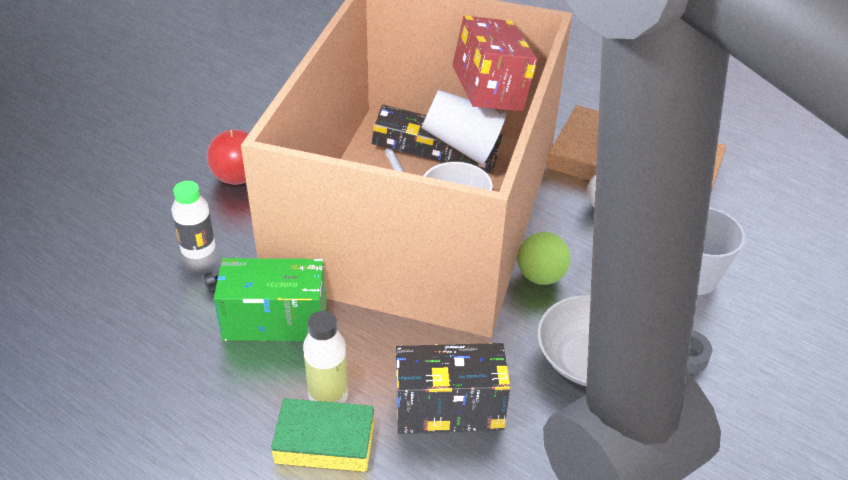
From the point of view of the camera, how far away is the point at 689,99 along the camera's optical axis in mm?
547

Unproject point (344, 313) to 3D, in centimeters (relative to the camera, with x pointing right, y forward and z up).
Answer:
(-9.8, 112.9, -9.0)

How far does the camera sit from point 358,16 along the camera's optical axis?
128.0cm

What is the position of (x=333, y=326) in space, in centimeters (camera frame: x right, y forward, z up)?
(-9.3, 94.9, -8.9)

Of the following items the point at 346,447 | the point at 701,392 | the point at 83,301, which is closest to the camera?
the point at 701,392

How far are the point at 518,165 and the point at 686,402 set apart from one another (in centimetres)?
34.5

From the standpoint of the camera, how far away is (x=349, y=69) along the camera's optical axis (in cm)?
129.2

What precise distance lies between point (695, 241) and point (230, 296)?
590 mm

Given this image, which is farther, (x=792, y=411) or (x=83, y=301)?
(x=83, y=301)

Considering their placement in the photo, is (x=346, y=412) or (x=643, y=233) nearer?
(x=643, y=233)

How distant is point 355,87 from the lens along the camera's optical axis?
1.337m

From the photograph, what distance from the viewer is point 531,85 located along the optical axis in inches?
51.76

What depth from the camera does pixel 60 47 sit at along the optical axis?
1545 mm

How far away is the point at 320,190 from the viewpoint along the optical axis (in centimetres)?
102.2

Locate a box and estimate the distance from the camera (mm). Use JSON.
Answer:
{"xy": [493, 63], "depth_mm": 1140}

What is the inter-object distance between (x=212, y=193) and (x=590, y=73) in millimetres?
655

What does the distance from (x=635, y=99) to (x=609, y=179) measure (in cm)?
6.6

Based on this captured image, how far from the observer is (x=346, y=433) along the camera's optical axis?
0.967 meters
